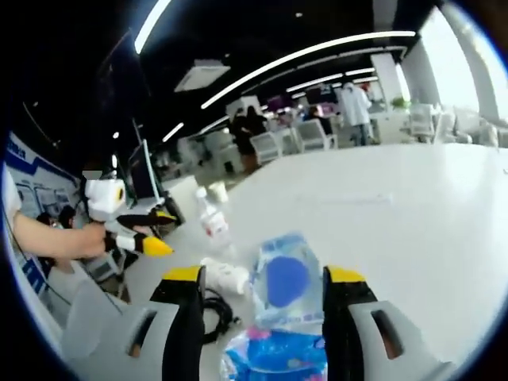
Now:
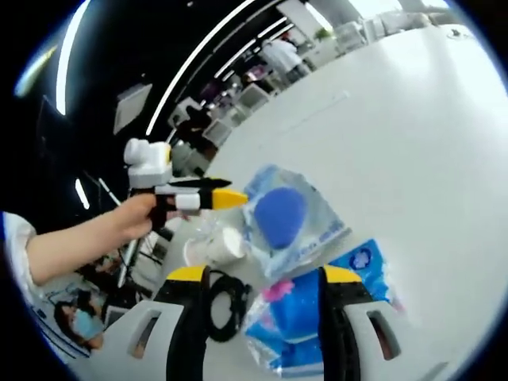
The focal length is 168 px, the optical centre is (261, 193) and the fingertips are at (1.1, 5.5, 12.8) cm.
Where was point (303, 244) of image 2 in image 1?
[292, 314]
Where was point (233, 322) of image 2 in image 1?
[216, 336]
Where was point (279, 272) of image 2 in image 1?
[268, 324]
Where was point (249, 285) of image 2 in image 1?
[239, 318]
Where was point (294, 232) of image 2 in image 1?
[290, 300]
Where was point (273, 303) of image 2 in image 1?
[251, 340]
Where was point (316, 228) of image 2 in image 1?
[307, 307]
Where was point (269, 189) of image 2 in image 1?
[288, 254]
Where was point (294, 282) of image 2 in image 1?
[271, 333]
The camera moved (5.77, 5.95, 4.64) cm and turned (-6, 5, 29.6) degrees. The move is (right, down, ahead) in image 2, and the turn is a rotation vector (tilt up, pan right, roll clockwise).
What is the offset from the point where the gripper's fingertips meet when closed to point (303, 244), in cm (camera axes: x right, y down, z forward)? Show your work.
Match in image 1: (292, 314)
Lens distortion: too large to triangulate
Depth by eye ≈ 17.9 cm
Right of the camera ≈ 4.7 cm
Down from the camera ≈ 5.7 cm
Offset = (right, down, depth) − fingertips = (4.7, 5.7, 17.9) − (1.1, 5.5, 12.8) = (3.6, 0.2, 5.1) cm
Would the fingertips close on that exact spot? no
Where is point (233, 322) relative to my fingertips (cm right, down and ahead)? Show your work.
Match in image 1: (216, 336)
Lens distortion: too large to triangulate
Depth by eye ≈ 15.8 cm
Right of the camera ≈ -3.4 cm
Down from the camera ≈ 15.7 cm
Offset = (right, down, depth) − fingertips = (-3.4, 15.7, 15.8) − (1.1, 5.5, 12.8) = (-4.5, 10.2, 3.0) cm
Would the fingertips close on that exact spot? no
